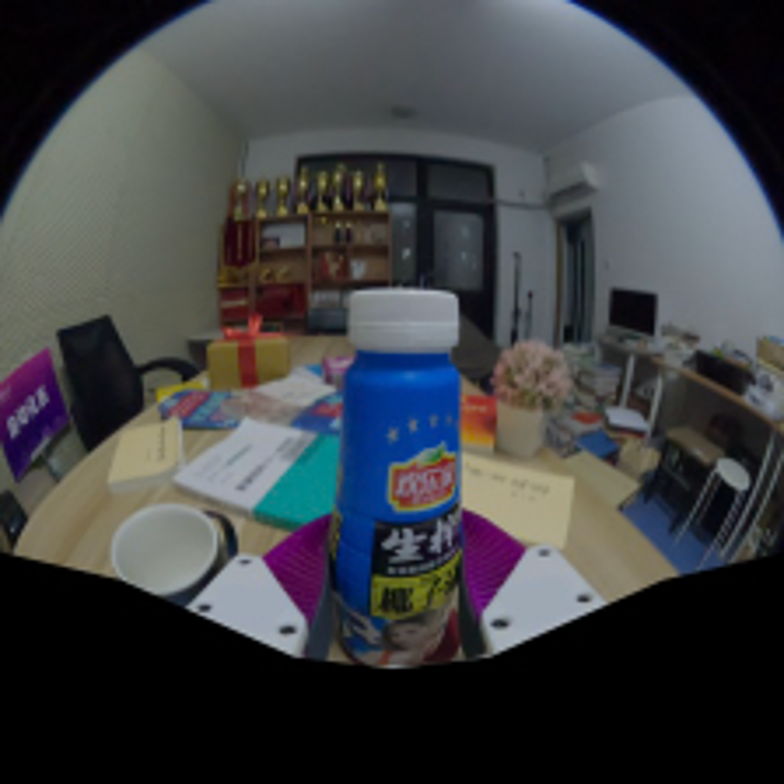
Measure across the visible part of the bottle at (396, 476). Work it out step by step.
Physical size ≈ 3.9 cm
Endpoints: (337, 476), (456, 476)
Apparent size = 456 − 337 = 119 px
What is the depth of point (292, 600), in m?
0.072
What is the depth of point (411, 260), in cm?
325.3
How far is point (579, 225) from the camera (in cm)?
272.9
